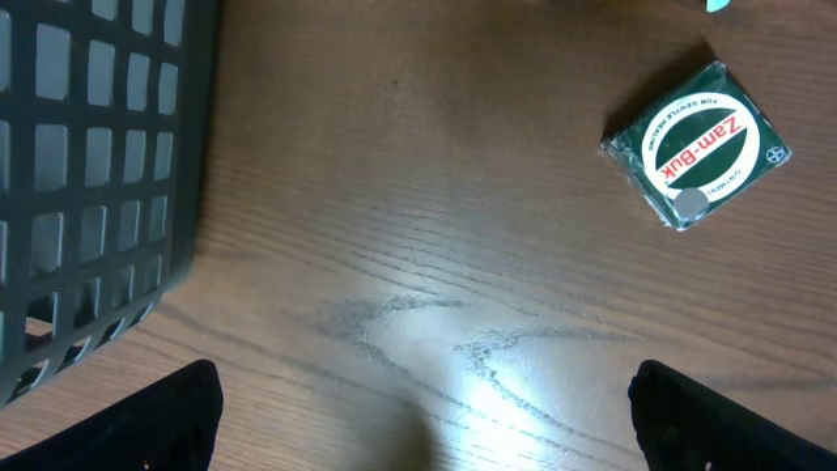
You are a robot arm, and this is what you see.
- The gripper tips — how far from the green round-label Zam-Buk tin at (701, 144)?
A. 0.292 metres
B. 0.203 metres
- B
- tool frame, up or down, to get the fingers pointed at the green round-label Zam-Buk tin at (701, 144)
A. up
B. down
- A
